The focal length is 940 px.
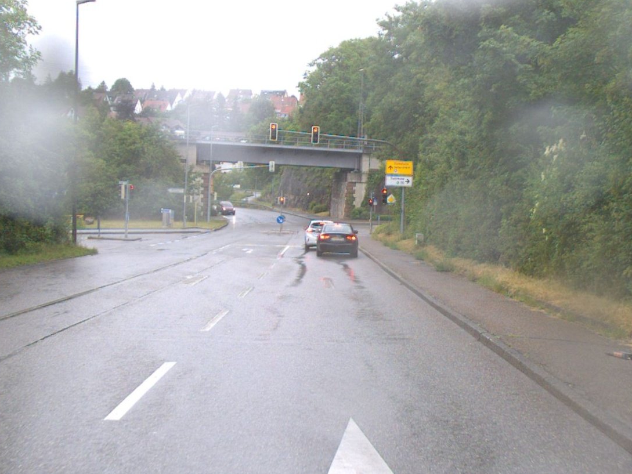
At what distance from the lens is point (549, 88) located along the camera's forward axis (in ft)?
77.8

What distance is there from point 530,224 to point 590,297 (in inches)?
279

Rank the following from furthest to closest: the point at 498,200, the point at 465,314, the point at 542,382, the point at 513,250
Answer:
1. the point at 498,200
2. the point at 513,250
3. the point at 465,314
4. the point at 542,382

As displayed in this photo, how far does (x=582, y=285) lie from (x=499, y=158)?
1073cm

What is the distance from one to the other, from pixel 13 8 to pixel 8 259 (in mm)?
10067

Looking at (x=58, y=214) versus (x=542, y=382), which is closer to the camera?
(x=542, y=382)

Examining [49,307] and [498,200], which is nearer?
[49,307]

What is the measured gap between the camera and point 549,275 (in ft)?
74.0

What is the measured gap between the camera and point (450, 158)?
1527 inches

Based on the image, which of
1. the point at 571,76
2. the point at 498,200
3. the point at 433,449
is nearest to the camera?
the point at 433,449

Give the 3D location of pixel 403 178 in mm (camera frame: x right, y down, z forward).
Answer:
(5166, -3306, 55379)

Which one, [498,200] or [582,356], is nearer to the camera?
[582,356]

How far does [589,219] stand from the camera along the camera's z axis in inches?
735

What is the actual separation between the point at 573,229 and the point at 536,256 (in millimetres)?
3062

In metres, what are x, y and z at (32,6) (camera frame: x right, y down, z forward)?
(-8.17, -6.37, 27.34)

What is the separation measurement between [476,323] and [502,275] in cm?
1192

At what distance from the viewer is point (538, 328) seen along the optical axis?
1380 cm

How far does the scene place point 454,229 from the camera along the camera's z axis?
37549 mm

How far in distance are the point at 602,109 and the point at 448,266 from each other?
1229 cm

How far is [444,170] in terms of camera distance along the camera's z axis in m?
39.2

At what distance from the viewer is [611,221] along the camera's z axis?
58.1 feet

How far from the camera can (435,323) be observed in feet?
48.3

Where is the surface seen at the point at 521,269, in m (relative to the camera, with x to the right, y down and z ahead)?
(5.59, 0.84, 25.29)
